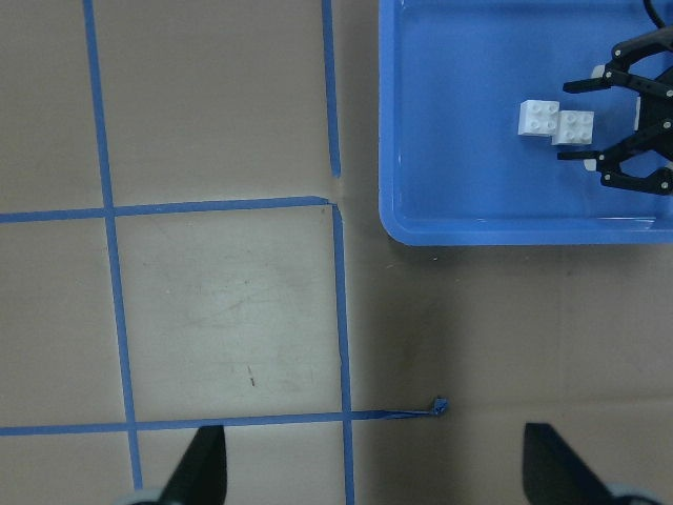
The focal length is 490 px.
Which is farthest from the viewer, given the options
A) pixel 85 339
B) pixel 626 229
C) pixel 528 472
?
pixel 85 339

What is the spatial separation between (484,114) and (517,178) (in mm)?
75

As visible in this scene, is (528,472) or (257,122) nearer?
(528,472)

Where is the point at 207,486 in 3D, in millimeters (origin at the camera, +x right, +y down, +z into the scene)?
(-34, 60, 125)

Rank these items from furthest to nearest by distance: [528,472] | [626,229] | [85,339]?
[85,339]
[626,229]
[528,472]

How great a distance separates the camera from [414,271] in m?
0.524

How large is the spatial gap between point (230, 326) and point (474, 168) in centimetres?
31.0

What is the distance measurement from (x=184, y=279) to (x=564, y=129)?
0.420 m

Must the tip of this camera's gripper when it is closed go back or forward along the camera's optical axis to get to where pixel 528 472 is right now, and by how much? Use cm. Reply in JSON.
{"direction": "back", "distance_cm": 1.9}

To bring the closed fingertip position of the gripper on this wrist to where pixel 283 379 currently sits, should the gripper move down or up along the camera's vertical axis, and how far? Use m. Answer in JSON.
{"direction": "down", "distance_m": 0.080}

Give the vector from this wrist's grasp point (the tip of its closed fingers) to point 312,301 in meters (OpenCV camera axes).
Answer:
(-0.041, -0.007, 0.368)

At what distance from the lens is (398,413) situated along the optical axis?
543 millimetres

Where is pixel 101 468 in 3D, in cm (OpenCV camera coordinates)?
(-27.0, 24.3, 55.2)

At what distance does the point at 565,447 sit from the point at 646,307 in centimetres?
48.4

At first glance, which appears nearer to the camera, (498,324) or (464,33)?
(464,33)

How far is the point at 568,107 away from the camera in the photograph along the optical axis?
0.501 metres

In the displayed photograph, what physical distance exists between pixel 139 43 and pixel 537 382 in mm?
555

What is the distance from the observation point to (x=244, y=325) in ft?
1.744

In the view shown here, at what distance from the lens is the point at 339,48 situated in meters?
0.496

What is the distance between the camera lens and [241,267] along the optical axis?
1.719ft

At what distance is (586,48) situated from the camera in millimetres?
494

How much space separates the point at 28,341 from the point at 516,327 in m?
0.534

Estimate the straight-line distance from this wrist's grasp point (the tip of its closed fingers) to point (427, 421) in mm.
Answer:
414

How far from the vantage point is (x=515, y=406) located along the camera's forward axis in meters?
0.542

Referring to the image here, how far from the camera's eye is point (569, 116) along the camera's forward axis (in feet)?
1.575

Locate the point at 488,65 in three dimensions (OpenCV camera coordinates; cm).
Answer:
(15.2, -19.2, 49.6)

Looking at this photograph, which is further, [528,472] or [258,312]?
[258,312]
